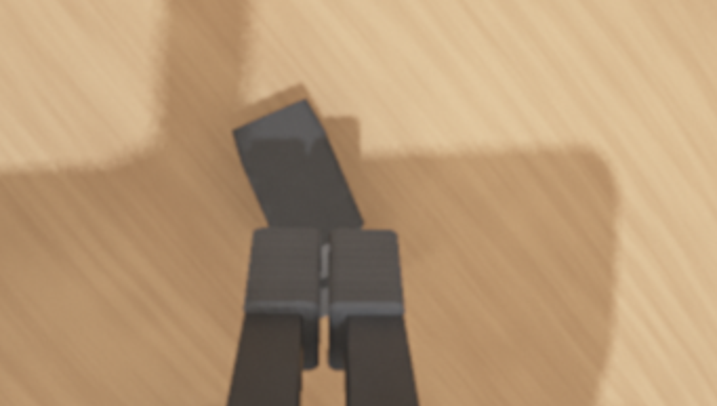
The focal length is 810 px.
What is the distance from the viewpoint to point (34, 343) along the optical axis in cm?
13.6

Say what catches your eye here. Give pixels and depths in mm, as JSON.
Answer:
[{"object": "plug", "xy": [297, 175], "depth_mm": 132}]

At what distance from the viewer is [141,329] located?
140 millimetres

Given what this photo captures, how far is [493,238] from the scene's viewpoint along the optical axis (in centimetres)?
14.9

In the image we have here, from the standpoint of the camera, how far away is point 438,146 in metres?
0.14

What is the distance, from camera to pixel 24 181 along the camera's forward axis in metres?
0.13

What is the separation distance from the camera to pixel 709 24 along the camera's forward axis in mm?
153
